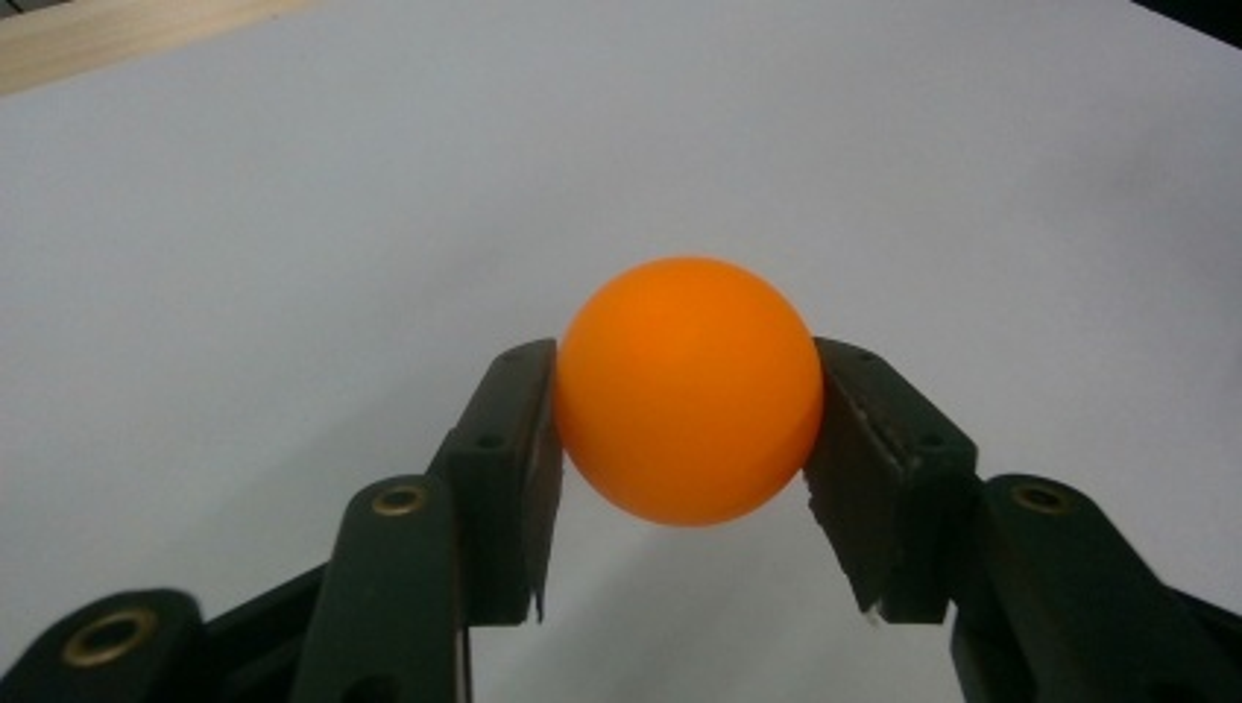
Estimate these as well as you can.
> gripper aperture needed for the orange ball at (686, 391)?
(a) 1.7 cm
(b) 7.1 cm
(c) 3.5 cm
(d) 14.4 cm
(c)
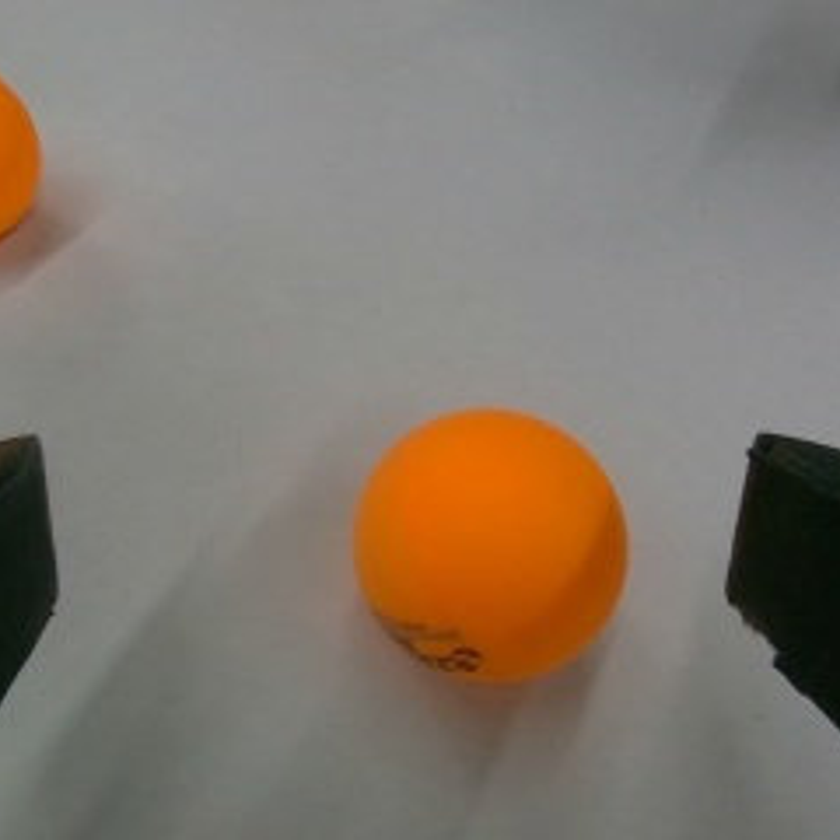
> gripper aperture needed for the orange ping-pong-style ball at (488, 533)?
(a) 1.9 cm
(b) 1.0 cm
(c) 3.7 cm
(c)
